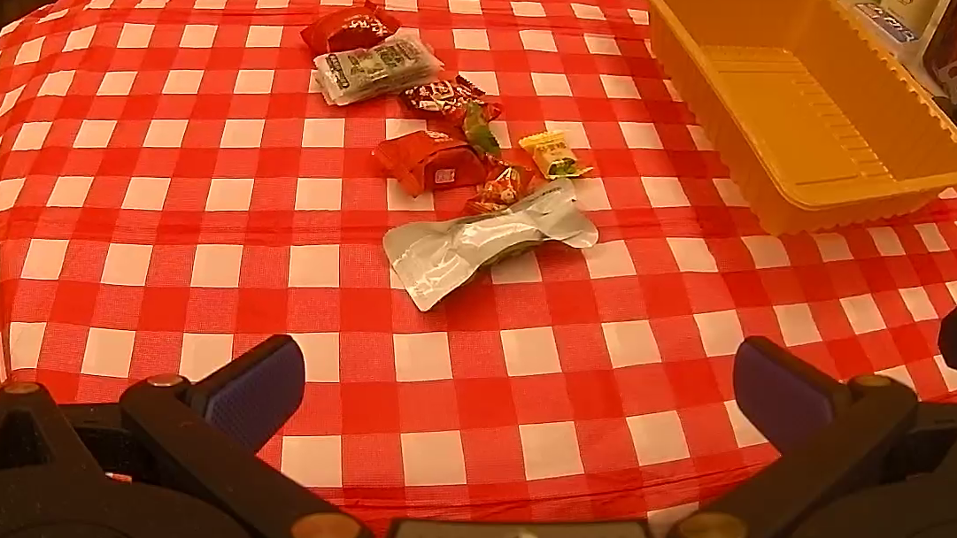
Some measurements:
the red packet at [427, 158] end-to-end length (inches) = 2.1
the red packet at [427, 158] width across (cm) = 3.5
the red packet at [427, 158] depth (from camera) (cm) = 37.8
